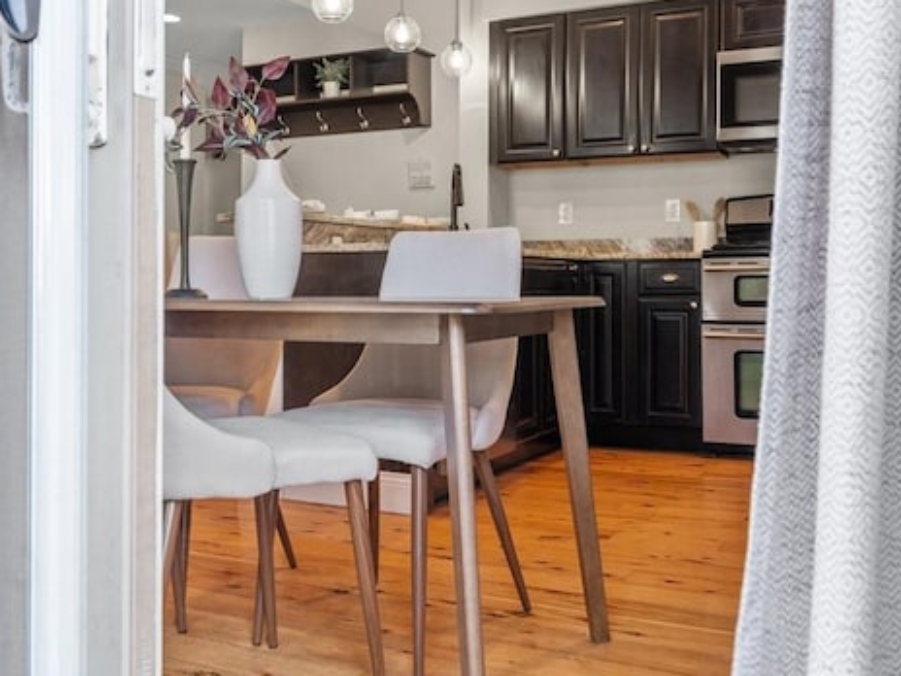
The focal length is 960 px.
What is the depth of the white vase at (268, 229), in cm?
218.6
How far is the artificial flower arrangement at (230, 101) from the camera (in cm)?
218.2
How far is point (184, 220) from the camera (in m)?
2.205
